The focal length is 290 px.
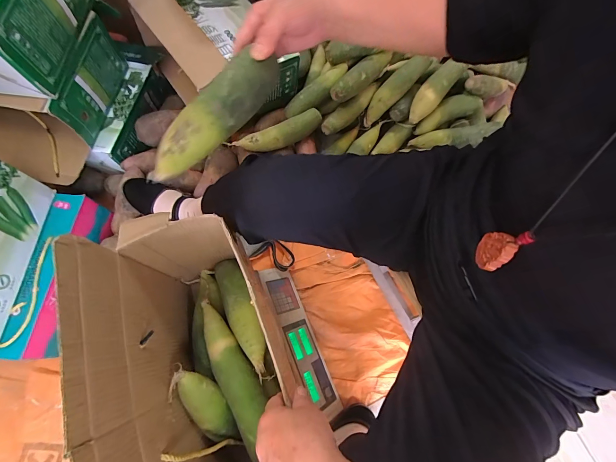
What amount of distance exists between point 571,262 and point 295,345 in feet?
1.712

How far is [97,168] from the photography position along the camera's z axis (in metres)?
0.759

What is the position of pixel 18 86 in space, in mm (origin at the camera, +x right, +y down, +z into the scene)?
(-528, -262, 519)

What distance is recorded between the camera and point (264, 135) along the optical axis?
718 mm

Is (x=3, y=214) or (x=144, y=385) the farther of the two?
(x=3, y=214)

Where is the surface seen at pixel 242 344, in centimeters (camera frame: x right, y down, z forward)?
(-10.0, 17.4, 44.3)

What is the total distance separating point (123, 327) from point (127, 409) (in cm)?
8.1

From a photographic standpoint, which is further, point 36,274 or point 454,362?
point 36,274

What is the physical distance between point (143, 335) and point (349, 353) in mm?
453

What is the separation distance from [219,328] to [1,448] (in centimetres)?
60.2

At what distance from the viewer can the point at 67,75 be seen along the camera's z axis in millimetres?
567

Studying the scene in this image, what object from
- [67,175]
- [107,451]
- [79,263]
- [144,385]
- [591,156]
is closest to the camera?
[591,156]

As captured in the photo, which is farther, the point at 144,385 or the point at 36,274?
the point at 36,274

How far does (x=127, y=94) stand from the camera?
72.1 cm

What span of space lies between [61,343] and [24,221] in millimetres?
499

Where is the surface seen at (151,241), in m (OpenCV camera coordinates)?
(-0.205, 0.014, 0.376)

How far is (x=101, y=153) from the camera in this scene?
67.7 cm

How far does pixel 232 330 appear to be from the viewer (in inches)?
18.13

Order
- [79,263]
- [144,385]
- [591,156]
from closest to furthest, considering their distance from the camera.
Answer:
[591,156], [79,263], [144,385]

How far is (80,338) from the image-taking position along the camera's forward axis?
0.250 m

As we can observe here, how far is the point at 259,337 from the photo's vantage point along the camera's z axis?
0.437 metres

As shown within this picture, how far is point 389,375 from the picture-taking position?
2.145 feet

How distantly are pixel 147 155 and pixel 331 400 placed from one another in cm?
73.8
